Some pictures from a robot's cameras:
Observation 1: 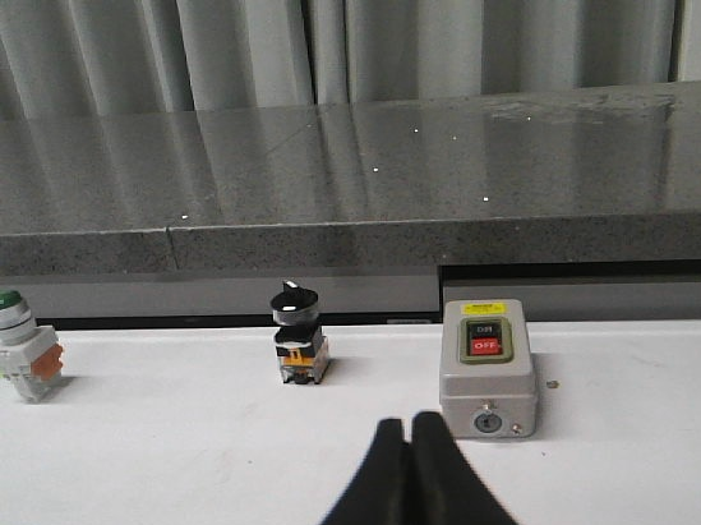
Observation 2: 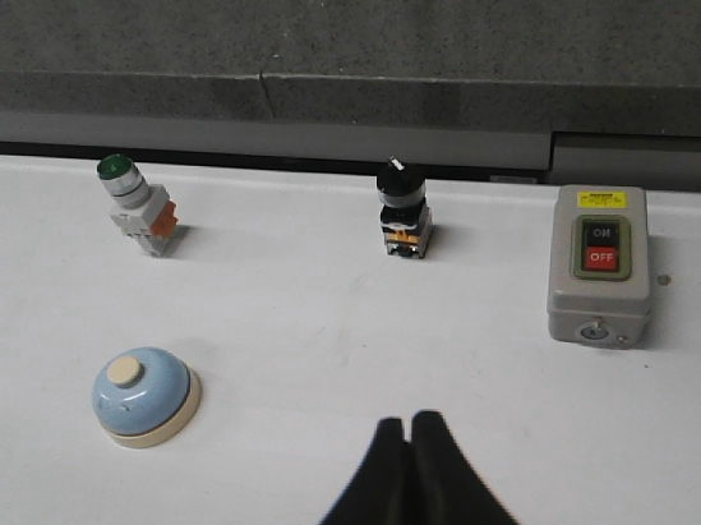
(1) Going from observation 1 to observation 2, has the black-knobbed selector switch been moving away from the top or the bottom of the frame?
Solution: the bottom
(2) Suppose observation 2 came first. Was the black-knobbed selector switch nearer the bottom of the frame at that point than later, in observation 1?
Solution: no
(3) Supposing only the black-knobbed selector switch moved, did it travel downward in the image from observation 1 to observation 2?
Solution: no
